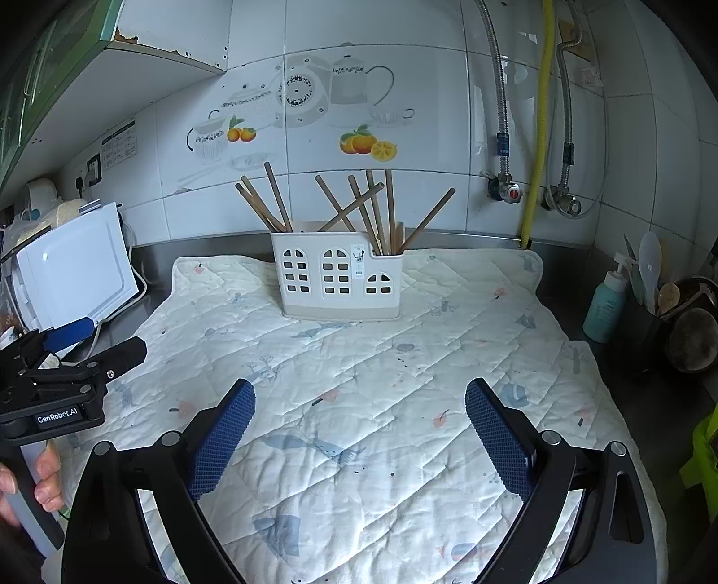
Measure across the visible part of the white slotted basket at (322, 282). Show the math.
Actual span: about 18.7 cm
Edge pixels: (277, 270), (401, 271)
Span in the image = sqrt((401 - 277)^2 + (271 - 270)^2) = 124 px
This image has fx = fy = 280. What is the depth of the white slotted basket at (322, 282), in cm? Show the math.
Distance = focal length * actual span / span in the image = 280 * 18.7 / 124 = 42.2 cm
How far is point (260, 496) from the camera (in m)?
0.188
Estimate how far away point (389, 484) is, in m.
0.201
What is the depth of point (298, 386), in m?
0.309
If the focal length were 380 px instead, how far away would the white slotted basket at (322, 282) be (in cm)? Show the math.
Distance = focal length * actual span / span in the image = 380 * 18.7 / 124 = 57.3 cm
